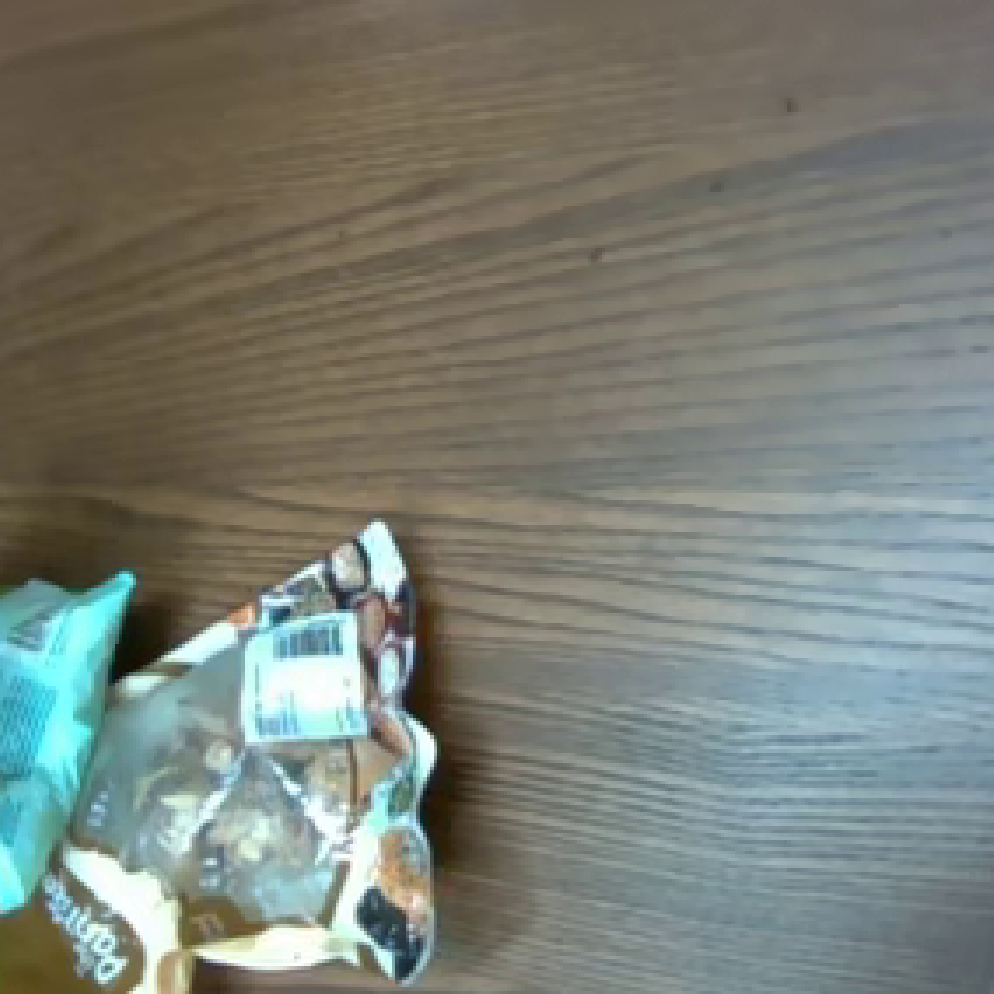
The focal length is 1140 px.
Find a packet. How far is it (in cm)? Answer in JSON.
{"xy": [246, 862], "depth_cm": 37.9}
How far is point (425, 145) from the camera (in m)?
0.434
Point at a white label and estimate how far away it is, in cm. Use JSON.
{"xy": [299, 656], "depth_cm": 39.0}
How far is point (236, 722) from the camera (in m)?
0.395
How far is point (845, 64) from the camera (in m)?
0.370
